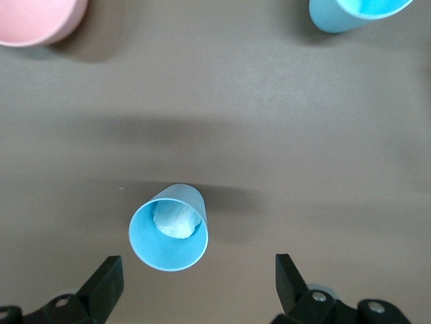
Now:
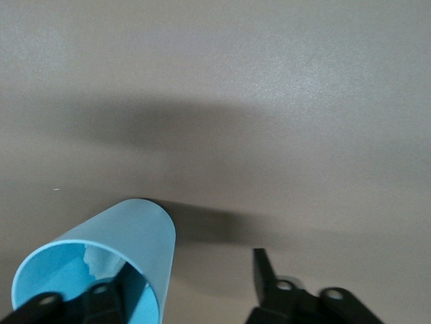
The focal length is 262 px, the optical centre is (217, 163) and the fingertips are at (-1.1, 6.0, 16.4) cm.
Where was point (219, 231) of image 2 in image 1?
[233, 202]
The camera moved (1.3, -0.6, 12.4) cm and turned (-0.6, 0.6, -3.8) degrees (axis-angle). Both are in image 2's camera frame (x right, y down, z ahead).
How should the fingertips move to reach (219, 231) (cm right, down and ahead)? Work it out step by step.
Match in image 1: (233, 202)
Lens distortion: small
Corrected for the turn = (233, 202) rotated by (0.6, -0.6, 3.8) degrees = (228, 200)
Shift in y = 200 - 231 = -31 px
Pixels from centre = 200 - 163 = 37 px
Depth = (focal length × move down - pixels from centre × move ahead) / shift = (262 × (-0.6) - 37 × 12.4) / (-31) = (-157.2 - 458.8) / (-31) = -616 / (-31) = 19.9 cm
Right of the camera = (x - centre x) × depth / focal length = (219 - 217) × 19.9 / 262 = 0.2 cm
Down from the camera = (y - centre y) × depth / focal length = (231 - 163) × 19.9 / 262 = 5.2 cm
Offset = (right, down, depth) - fingertips = (0.2, 5.2, 19.9) - (-1.1, 6.0, 16.4) = (1.3, -0.8, 3.5) cm
Between the fingers? no
